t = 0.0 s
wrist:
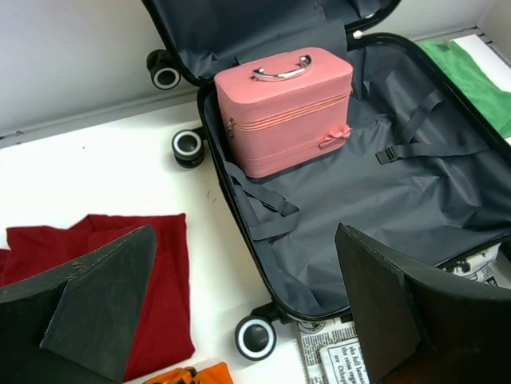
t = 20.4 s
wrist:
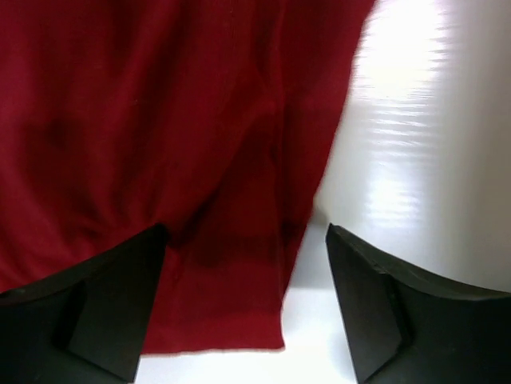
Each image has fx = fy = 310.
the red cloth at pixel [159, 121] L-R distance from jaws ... left 3 centimeters
